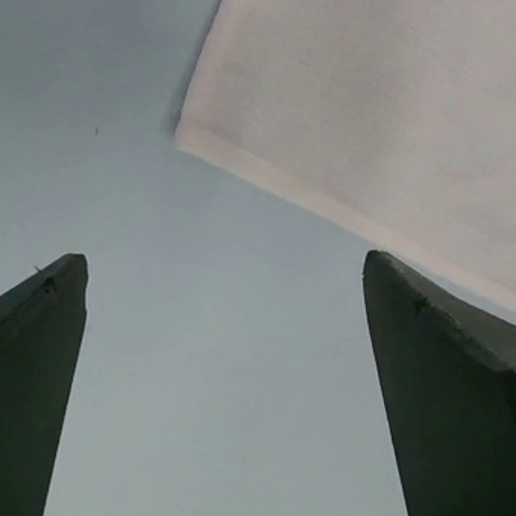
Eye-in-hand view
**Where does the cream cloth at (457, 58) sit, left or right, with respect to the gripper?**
right

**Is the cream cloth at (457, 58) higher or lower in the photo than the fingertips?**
higher

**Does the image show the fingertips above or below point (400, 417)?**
above

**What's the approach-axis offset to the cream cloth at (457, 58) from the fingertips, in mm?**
89 millimetres

